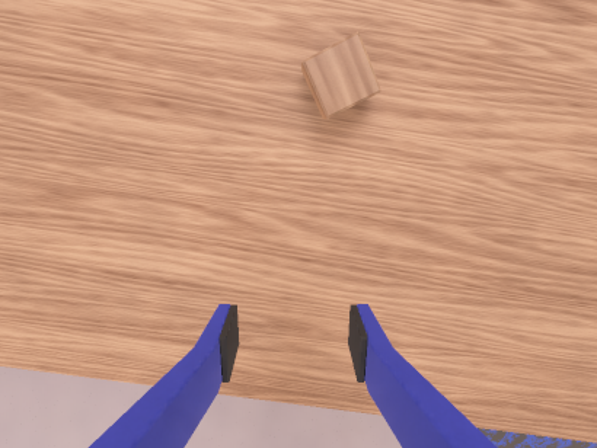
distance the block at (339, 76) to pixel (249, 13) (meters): 0.065
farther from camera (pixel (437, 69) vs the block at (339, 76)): pixel (437, 69)
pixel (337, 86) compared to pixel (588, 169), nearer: pixel (337, 86)
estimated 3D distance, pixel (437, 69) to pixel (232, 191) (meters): 0.138
